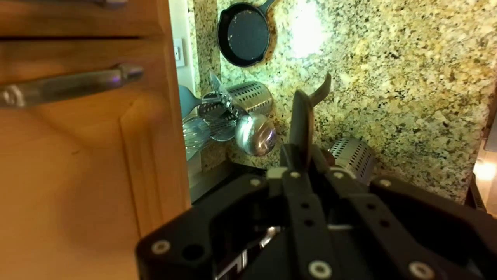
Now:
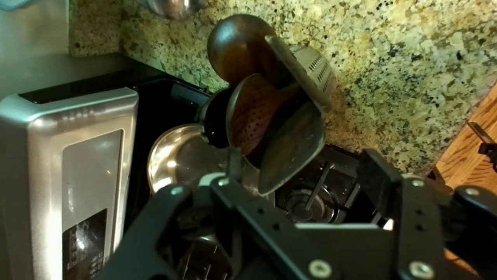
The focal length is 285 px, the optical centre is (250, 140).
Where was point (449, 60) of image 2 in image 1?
[440, 128]
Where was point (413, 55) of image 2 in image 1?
[413, 129]
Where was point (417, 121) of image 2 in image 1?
[435, 170]
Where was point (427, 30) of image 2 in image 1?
[416, 113]
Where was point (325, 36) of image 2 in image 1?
[351, 128]
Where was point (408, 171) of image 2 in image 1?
hidden
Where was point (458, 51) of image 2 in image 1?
[443, 122]
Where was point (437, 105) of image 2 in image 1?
[445, 157]
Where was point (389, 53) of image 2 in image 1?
[397, 131]
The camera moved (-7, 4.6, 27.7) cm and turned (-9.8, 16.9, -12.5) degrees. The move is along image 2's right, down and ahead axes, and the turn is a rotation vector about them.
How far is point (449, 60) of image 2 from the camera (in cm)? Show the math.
In image 1: (440, 128)
Lens distortion: small
With the camera's turn undone = (440, 128) rotated by (9.8, -16.9, 12.5) degrees = (341, 112)
Shift in x = 341 − 449 = -108 px
Pixels from centre = 341 − 250 = 91 px
Depth = (focal length × move right − pixels from centre × move ahead) ÷ shift = (285 × (-7) − 91 × 27.7) ÷ (-108) = (-1995 − 2520.7) ÷ (-108) = -4515.7 ÷ (-108) = 41.8 cm
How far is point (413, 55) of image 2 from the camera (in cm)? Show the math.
In image 1: (413, 129)
Lens distortion: small
With the camera's turn undone = (413, 129) rotated by (9.8, -16.9, 12.5) degrees = (320, 107)
Shift in x = 320 − 413 = -93 px
Pixels from centre = 320 − 250 = 70 px
Depth = (focal length × move right − pixels from centre × move ahead) ÷ shift = (285 × (-7) − 70 × 27.7) ÷ (-93) = (-1995 − 1939) ÷ (-93) = -3934 ÷ (-93) = 42.3 cm
